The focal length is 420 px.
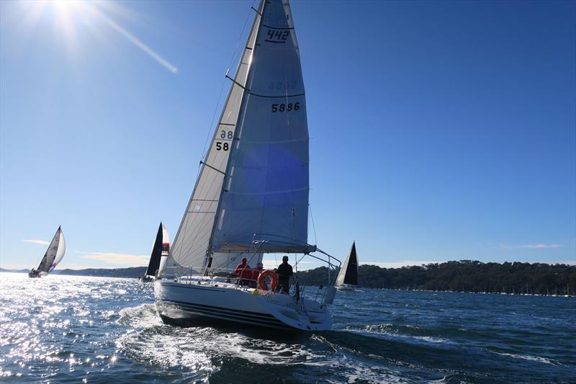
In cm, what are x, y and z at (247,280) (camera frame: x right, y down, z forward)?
(-134, 292, 1379)

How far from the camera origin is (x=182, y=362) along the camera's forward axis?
9125 millimetres

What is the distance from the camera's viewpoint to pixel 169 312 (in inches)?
585

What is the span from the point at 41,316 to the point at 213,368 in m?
13.4

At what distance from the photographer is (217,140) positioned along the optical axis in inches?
717

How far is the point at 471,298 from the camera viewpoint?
7775cm

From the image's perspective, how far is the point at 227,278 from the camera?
1352cm

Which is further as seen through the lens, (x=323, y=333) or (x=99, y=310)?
(x=99, y=310)

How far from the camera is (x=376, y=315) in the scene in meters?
25.4

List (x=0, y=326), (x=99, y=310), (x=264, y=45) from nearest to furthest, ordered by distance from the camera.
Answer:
(x=0, y=326) < (x=264, y=45) < (x=99, y=310)

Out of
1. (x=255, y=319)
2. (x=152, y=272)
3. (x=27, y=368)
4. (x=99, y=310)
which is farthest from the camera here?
(x=152, y=272)

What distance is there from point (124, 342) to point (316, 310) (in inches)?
222

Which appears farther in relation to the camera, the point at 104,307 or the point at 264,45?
the point at 104,307

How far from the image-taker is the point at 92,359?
31.6 feet

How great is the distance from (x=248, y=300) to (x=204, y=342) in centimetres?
161

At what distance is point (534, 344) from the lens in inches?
606

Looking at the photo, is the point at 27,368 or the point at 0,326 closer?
the point at 27,368

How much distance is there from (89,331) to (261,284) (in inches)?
253

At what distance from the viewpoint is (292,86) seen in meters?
17.0

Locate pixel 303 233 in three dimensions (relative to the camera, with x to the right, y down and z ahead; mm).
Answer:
(593, 1599, 16016)

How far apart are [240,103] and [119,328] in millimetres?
9972

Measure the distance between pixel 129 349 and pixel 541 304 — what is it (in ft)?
212

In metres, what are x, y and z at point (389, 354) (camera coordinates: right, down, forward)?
(2.70, 4.35, 11.18)
